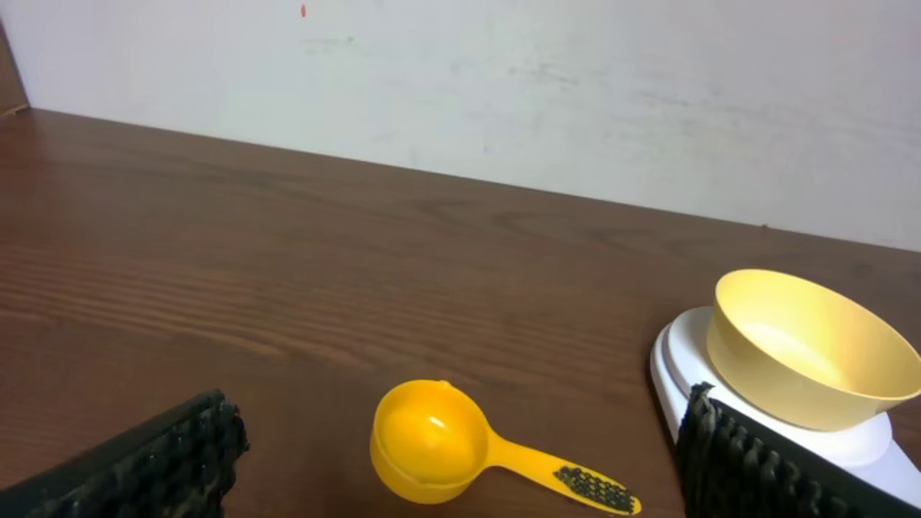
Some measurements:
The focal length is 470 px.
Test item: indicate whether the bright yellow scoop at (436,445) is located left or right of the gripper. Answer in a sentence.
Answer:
To line up with the bright yellow scoop at (436,445), the gripper must shift left.
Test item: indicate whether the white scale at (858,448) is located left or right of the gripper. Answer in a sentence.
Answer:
To line up with the white scale at (858,448), the gripper must shift right.
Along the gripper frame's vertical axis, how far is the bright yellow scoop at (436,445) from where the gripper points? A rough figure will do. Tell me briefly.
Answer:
You'd move 5 inches down.
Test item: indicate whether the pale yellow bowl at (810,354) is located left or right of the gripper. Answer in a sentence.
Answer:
To line up with the pale yellow bowl at (810,354), the gripper must shift right.
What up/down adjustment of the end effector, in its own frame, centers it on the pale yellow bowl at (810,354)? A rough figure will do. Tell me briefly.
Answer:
Move 5 inches down.
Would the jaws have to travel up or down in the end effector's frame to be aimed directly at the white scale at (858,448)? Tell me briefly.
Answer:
It's down in the gripper's frame.
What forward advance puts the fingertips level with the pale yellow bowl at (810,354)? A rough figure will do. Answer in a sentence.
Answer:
Projected onto the approach axis, the distance from the fingertips to the pale yellow bowl at (810,354) comes to 8 inches.
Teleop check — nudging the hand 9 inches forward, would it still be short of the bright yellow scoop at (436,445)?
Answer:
No.
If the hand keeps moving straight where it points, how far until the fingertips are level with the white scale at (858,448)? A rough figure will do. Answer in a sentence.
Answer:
Projected onto the approach axis, the distance from the fingertips to the white scale at (858,448) comes to 5 inches.
